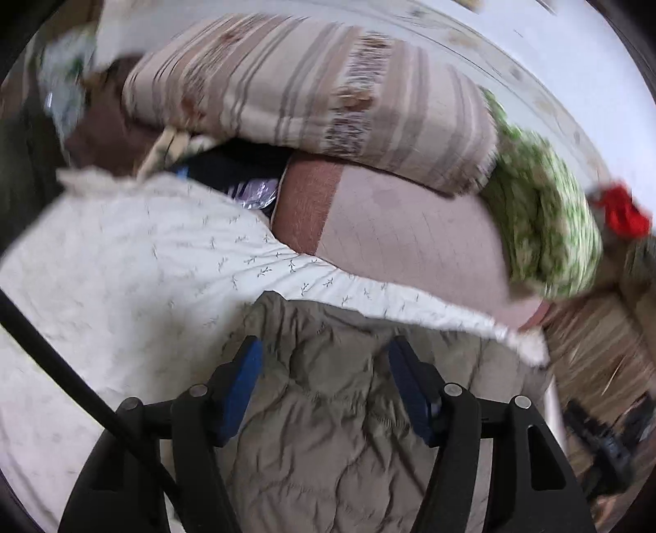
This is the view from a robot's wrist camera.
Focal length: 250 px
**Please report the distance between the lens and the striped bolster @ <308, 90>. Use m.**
The striped bolster @ <308, 90> has a depth from the camera of 0.313 m.

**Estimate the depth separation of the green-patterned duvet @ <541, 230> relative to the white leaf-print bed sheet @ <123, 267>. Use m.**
The extra depth of the green-patterned duvet @ <541, 230> over the white leaf-print bed sheet @ <123, 267> is 0.070 m.

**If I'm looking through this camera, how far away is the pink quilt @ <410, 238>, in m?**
The pink quilt @ <410, 238> lies at roughly 0.451 m from the camera.

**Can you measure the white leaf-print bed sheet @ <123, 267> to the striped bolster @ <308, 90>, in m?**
Going straight from the white leaf-print bed sheet @ <123, 267> to the striped bolster @ <308, 90> covers 0.406 m.

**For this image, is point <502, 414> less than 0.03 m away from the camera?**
no

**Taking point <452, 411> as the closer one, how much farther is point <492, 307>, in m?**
Along the depth axis, point <492, 307> lies beyond point <452, 411> by 0.451 m.

